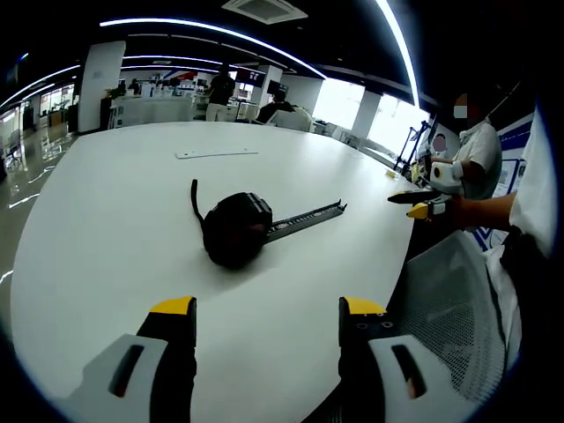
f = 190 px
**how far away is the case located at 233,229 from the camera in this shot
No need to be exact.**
20 centimetres

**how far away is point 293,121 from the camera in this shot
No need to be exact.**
163 centimetres

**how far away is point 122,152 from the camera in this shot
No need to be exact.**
42 centimetres

